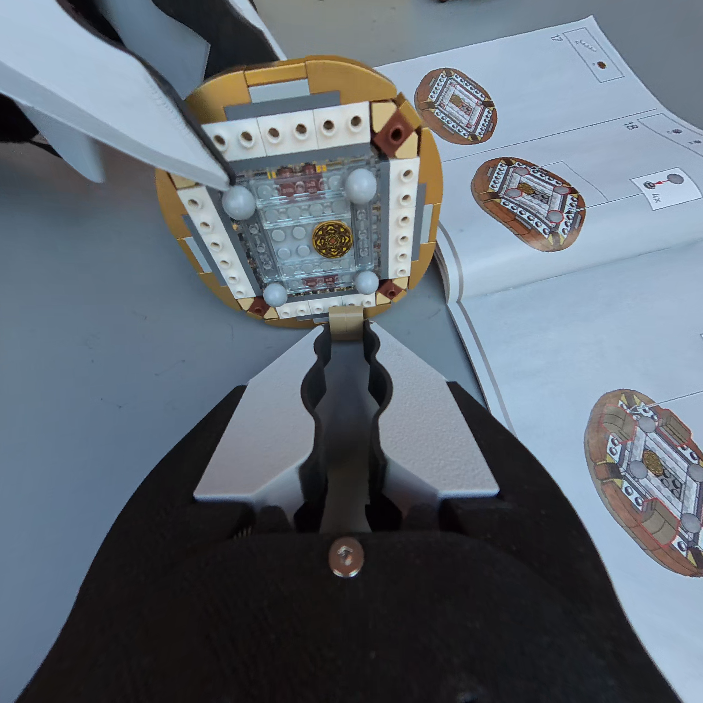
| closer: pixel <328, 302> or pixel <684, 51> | Pixel <328, 302>. |
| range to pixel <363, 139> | 0.096m. |
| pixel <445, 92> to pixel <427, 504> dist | 0.258m. |
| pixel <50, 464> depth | 0.143m. |
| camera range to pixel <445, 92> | 0.203m. |
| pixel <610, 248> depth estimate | 0.151m. |
